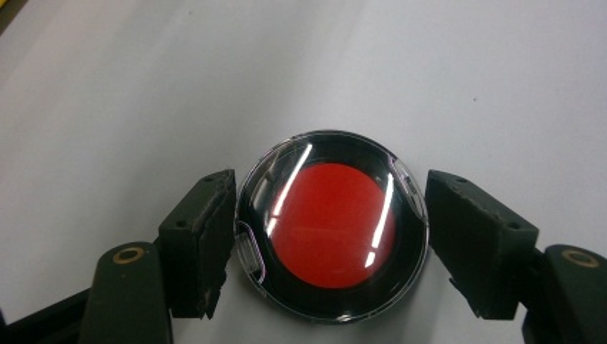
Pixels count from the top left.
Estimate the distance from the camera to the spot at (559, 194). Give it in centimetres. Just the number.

11.6

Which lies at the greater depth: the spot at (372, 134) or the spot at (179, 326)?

spot at (372, 134)

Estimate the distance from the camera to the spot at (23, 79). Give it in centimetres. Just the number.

12.8

